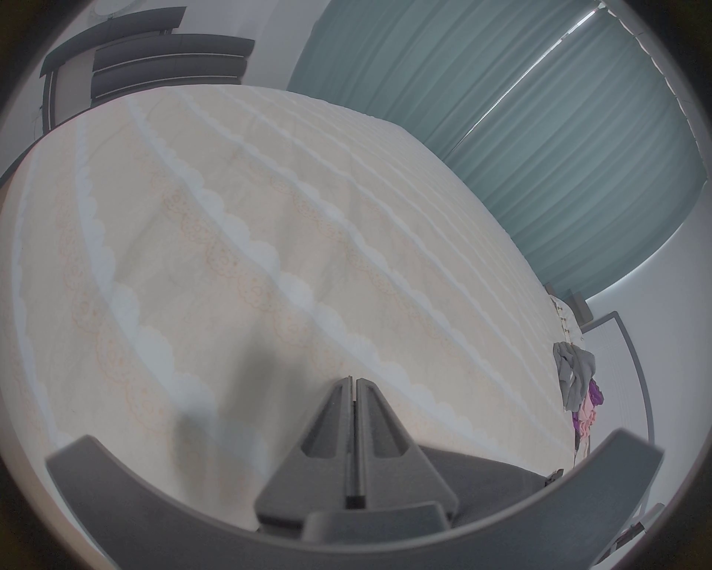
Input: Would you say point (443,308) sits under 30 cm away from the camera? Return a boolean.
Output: True
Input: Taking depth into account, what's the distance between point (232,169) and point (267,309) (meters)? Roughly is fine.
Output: roughly 0.13 m
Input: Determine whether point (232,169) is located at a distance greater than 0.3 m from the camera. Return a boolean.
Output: False
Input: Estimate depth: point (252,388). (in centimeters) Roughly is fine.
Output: 8 cm.
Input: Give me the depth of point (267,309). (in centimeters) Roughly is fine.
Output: Around 10 cm.
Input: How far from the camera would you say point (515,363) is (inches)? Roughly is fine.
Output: Maybe 9 in.
